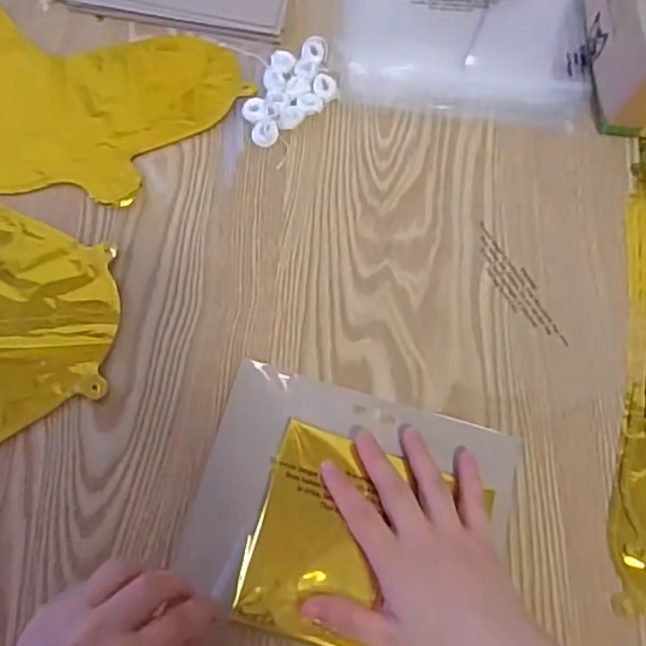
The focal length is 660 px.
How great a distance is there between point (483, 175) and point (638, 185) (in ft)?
0.416

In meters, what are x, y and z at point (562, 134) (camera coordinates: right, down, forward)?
(0.194, -0.155, 0.584)

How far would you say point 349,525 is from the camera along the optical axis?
1.304 feet

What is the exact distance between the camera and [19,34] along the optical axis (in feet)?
1.833

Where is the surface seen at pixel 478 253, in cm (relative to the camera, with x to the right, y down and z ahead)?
(11.5, -5.1, 52.4)

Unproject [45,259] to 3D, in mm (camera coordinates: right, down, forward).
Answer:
(-205, -46, 464)

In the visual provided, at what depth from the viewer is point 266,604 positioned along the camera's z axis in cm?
38.1

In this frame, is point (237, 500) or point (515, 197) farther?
point (515, 197)

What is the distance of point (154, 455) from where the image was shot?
416 mm

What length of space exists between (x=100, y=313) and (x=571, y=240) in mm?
364

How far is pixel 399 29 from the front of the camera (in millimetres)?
629

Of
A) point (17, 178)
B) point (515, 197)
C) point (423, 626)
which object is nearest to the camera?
point (423, 626)

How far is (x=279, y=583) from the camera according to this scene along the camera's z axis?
0.387 metres

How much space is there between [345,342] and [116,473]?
18.2cm

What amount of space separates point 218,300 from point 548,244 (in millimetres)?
259

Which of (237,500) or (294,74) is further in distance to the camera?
(294,74)

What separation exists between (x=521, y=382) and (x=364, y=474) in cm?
13.8

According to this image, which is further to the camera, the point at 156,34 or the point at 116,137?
the point at 156,34

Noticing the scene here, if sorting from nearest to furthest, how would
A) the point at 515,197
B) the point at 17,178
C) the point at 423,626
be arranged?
the point at 423,626, the point at 17,178, the point at 515,197

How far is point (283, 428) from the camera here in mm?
431

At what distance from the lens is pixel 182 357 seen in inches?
17.71

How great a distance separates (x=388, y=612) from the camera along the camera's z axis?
0.372 m
